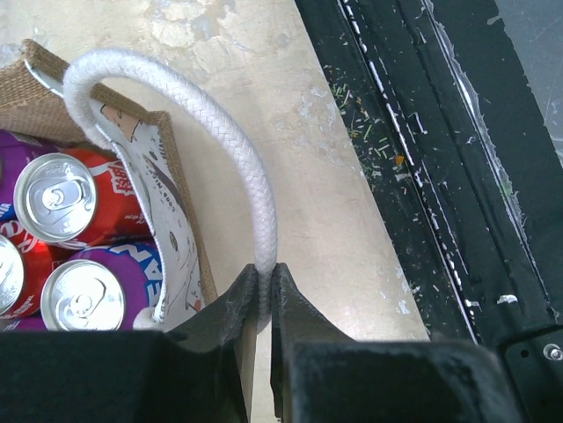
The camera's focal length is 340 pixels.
Input: Tell me the distance from the viewpoint to point (444, 88).
1: 18.2 centimetres
2: 28.7 centimetres
3: 71.1 centimetres
4: 45.1 centimetres
Output: 2
Input: Kindly provide the distance between point (421, 129) and point (481, 142).
1: 1.6 centimetres
2: 8.7 centimetres
3: 2.8 centimetres
4: 5.0 centimetres
Output: 4
Input: Estimate the camera's range to point (507, 240).
1: 14.5 centimetres
2: 28.2 centimetres
Output: 2
Input: Depth to point (520, 335), please.
1: 19.1 centimetres
2: 28.2 centimetres
Output: 2
Input: At what distance from the camera does point (303, 235) appear?
1: 30.4 centimetres
2: 51.1 centimetres
Output: 1
Input: From this vantage point, how far off is point (481, 142)?
1: 28.3 centimetres
2: 15.1 centimetres
Output: 1
